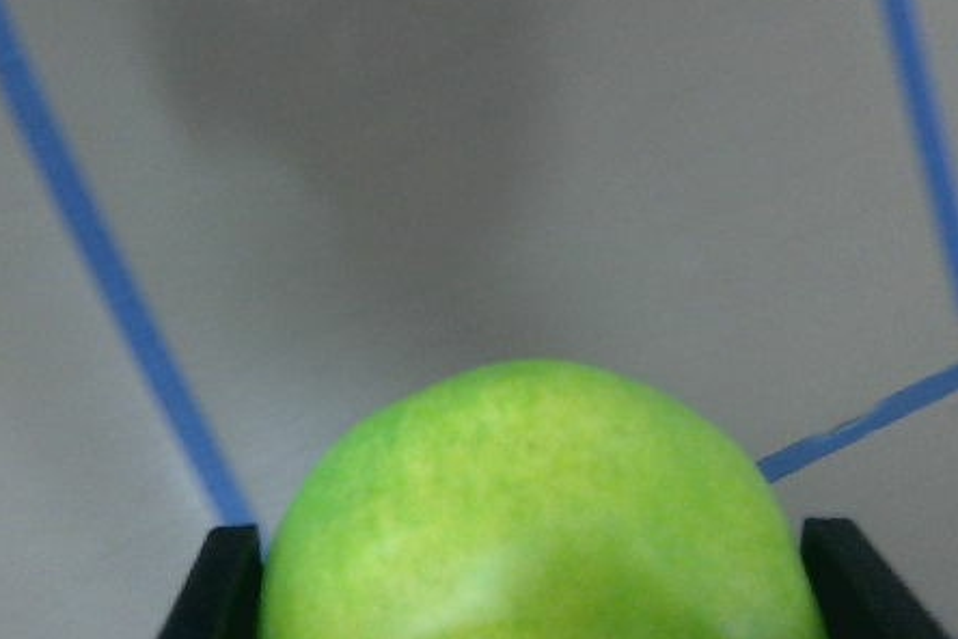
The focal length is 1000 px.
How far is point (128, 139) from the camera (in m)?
0.28
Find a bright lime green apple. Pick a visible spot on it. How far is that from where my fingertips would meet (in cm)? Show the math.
Where the fingertips would meet: at (525, 555), depth ≈ 16.0 cm
Bright lime green apple: at (536, 536), depth ≈ 13.4 cm
Forward = object depth - fingertip depth = 13.4 - 16.0 = -2.6 cm
Right of the fingertips ≈ -0.1 cm
Down from the fingertips ≈ -1.2 cm
Distance = √(forward² + right² + down²) = √((-2.6)² + (-0.1)² + (-1.2)²) = 2.9 cm
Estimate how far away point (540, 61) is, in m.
0.29
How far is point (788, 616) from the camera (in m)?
0.14
